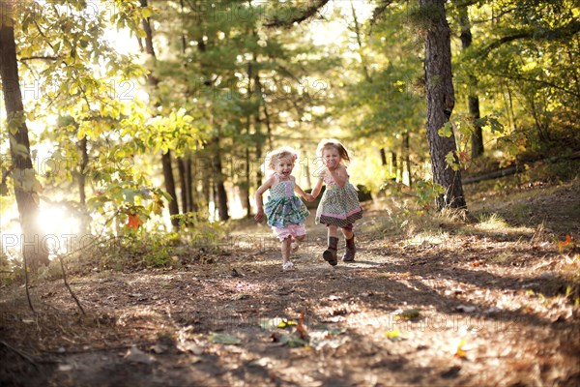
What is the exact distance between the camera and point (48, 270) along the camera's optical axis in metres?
6.78

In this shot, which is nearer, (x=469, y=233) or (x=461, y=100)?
(x=469, y=233)

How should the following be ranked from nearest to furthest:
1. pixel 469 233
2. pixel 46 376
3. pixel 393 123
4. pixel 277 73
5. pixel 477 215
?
pixel 46 376 → pixel 469 233 → pixel 477 215 → pixel 393 123 → pixel 277 73

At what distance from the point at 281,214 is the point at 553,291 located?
3.79 meters

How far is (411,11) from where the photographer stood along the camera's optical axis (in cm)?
793

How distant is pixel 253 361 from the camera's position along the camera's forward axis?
125 inches

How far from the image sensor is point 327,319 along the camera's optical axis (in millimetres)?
4012

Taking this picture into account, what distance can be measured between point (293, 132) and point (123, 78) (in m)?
15.8

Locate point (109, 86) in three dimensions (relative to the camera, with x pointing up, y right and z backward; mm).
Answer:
(1628, -2748, -7562)

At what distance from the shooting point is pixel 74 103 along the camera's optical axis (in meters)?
7.64

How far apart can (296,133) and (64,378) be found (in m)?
20.7

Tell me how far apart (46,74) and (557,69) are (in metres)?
11.2

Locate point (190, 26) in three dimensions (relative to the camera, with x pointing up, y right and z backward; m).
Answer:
(5.87, -3.49, -17.45)

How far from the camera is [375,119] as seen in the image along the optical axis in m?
16.7

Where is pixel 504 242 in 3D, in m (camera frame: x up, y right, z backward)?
(-0.61, 2.69, -6.24)

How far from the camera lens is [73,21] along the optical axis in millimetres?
6266

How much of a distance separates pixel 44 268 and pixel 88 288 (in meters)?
1.50

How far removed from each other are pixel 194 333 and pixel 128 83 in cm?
532

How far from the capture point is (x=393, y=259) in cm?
677

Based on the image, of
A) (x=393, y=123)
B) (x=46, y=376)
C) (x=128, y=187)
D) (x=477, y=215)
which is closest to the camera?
(x=46, y=376)

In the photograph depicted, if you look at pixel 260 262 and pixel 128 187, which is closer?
pixel 128 187

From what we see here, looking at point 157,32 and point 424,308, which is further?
point 157,32

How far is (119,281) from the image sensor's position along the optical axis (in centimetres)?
631
